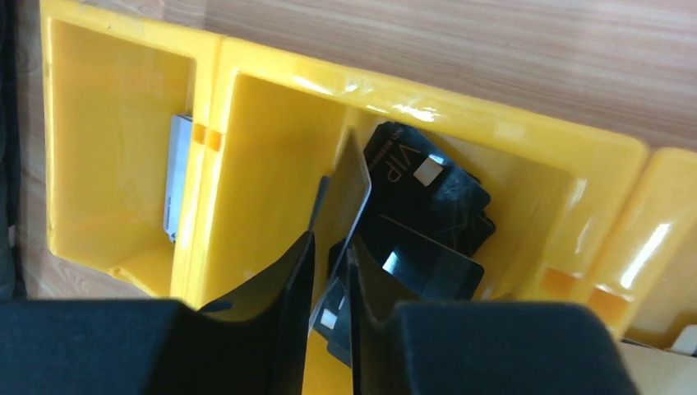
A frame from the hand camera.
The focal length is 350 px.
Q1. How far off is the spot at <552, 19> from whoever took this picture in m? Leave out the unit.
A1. 0.133

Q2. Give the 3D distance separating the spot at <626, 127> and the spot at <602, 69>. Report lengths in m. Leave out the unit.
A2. 0.023

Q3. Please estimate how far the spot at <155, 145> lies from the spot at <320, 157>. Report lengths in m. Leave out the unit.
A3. 0.124

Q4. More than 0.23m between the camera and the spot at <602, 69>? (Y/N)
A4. N

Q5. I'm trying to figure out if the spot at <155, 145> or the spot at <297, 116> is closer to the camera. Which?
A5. spot at <297, 116>

